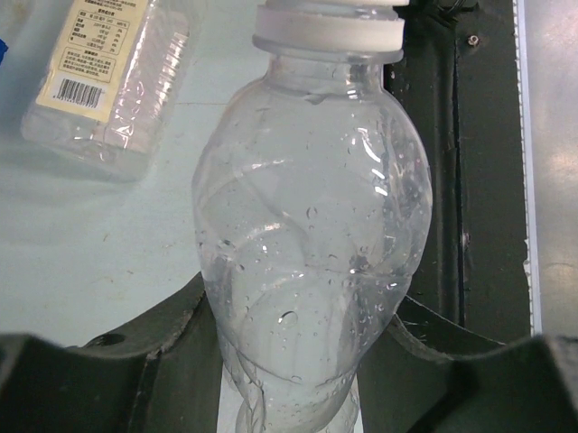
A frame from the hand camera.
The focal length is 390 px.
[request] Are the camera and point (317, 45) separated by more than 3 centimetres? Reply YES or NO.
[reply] YES
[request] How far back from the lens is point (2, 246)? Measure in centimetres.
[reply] 33.9 centimetres
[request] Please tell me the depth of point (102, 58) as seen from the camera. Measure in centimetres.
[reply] 27.3 centimetres
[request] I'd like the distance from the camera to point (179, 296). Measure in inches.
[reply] 4.0 inches
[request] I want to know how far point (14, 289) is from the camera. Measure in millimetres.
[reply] 334 millimetres
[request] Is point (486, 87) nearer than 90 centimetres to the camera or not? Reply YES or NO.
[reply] YES
